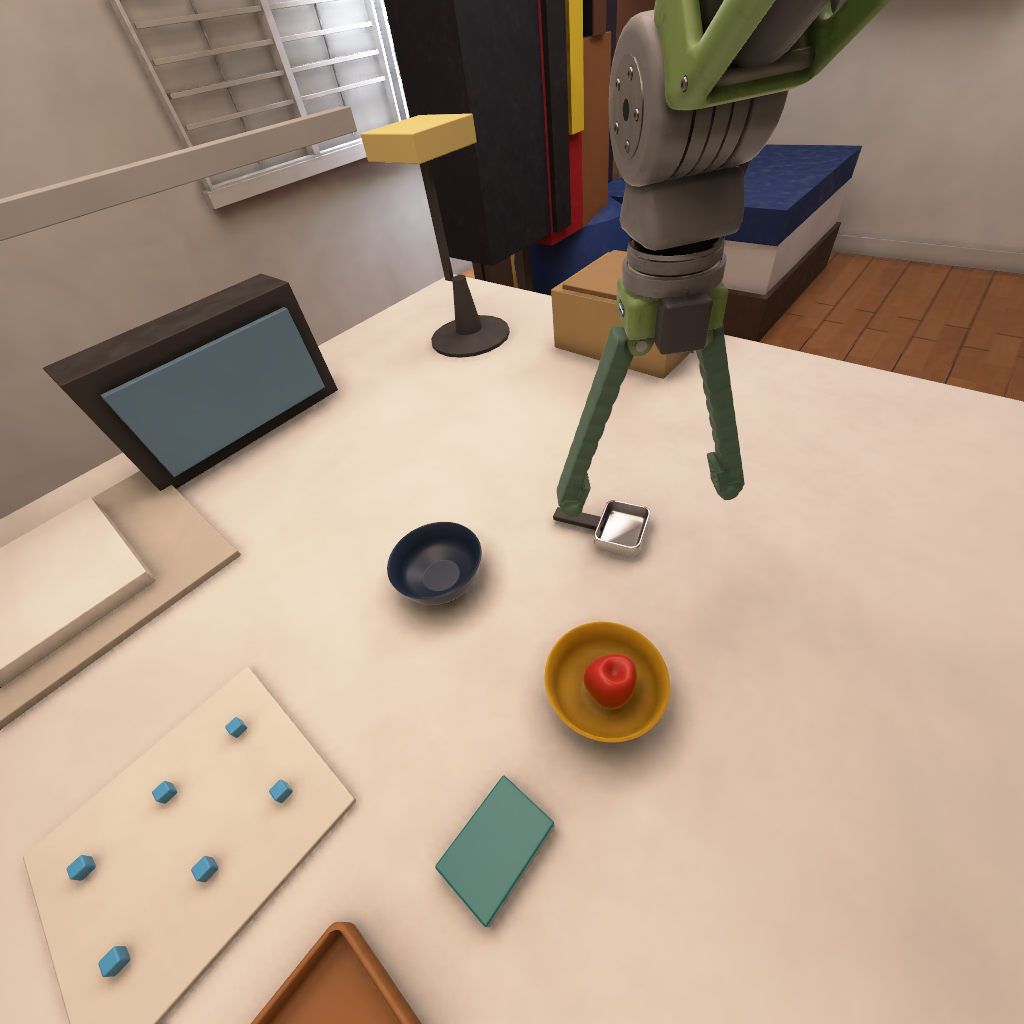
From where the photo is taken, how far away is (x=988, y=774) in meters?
0.403

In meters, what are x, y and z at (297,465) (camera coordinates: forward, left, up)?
(0.820, 0.377, 0.082)

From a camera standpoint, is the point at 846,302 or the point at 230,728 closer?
the point at 230,728

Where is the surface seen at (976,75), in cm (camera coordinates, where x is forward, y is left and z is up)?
(204.5, -203.5, 191.3)

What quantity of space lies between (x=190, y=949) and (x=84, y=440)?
243.1cm

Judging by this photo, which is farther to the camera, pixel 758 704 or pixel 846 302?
pixel 846 302

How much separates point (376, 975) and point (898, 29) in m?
3.582

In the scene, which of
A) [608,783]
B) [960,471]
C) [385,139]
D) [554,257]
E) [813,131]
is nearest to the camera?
[608,783]

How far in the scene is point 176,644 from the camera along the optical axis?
599 mm

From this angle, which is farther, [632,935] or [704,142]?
[632,935]

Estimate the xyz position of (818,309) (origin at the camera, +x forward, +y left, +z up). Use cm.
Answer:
(233.1, -153.0, 101.1)

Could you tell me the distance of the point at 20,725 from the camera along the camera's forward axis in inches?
21.63

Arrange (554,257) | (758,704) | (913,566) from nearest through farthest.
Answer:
(758,704) → (913,566) → (554,257)

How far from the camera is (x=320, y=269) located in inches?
99.28

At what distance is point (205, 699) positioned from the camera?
542 mm

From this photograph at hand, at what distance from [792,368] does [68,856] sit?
3.786 feet

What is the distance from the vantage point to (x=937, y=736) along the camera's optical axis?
0.426m

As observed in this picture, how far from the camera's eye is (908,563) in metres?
0.546

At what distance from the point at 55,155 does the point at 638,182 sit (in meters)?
2.450

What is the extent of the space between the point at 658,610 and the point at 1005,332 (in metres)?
2.599

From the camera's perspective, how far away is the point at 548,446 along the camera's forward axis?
0.769 metres

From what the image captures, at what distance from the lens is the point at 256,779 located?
18.42 inches

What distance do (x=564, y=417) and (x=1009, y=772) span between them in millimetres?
661
